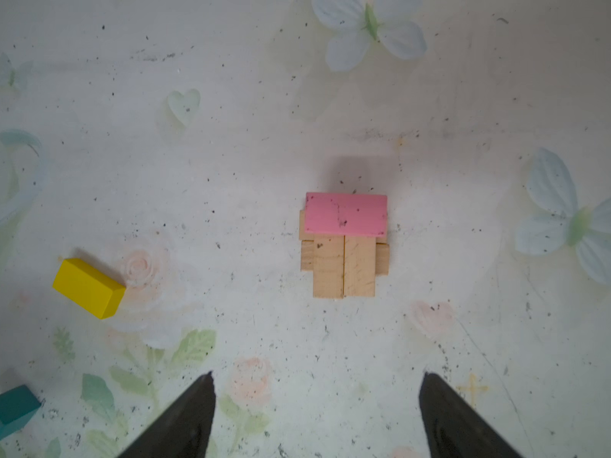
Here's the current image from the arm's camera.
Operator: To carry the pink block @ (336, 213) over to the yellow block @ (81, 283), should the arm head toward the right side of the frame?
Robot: no
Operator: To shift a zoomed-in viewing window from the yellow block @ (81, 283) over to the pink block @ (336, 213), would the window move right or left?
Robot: right
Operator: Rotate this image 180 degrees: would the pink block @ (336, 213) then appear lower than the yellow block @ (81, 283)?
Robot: yes
